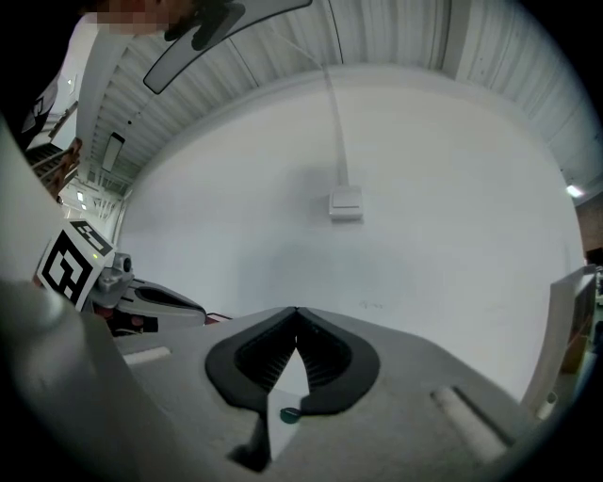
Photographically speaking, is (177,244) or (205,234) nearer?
(205,234)

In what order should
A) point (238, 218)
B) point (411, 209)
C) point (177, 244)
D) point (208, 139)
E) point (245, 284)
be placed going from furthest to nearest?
1. point (208, 139)
2. point (177, 244)
3. point (238, 218)
4. point (245, 284)
5. point (411, 209)

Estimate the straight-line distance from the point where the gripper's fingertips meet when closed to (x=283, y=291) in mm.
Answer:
288

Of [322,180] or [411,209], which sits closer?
[411,209]

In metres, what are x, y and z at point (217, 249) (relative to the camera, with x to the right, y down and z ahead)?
(-0.299, 0.042, 0.475)

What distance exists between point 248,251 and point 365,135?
564 mm

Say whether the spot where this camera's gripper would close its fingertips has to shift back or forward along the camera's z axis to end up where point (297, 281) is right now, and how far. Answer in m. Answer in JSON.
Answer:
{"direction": "forward", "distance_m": 0.264}

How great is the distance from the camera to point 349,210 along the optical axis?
1.090 ft

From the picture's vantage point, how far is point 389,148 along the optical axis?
1.231ft

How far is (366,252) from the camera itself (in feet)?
1.107

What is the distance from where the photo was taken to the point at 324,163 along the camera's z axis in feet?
1.409

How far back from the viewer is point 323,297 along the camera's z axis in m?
0.343

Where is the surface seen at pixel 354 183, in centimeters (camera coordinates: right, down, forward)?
(16.1, -15.9, 38.6)

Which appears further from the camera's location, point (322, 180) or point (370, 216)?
point (322, 180)

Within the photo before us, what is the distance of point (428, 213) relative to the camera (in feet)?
1.003

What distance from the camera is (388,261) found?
0.316 meters

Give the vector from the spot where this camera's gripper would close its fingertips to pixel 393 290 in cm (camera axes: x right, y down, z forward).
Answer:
(23.4, 7.6, 19.1)

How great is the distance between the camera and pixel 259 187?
1.577ft

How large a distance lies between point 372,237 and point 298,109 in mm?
666

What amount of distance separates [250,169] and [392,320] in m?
0.673

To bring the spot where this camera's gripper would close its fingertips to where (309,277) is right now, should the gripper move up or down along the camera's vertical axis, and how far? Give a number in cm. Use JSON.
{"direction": "down", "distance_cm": 5.2}

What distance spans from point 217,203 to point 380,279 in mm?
623

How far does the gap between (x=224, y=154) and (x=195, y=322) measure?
2.422 feet

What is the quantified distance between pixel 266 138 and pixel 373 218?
0.546 metres

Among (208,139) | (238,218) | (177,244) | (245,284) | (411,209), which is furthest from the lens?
(208,139)

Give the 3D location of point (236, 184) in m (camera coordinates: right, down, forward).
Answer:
(-0.248, -0.212, 0.520)

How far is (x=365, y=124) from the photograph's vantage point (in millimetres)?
420
